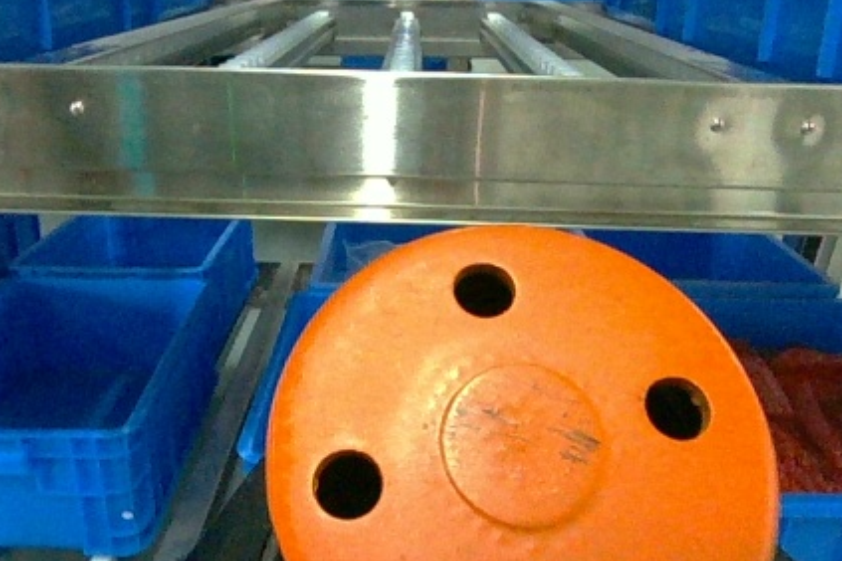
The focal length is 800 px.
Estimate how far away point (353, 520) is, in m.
0.07
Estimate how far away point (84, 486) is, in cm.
83.2
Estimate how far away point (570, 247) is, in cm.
7.3
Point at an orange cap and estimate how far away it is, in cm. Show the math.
Position in the image: (522, 478)
Opposite edges: (269, 481), (775, 481)
Size in the image = 775 − 269 = 506 px
Physical size ≈ 4.3 cm
Depth = focal length × physical size ÷ size in the image = 800 × 4.3 ÷ 506 = 6.8 cm
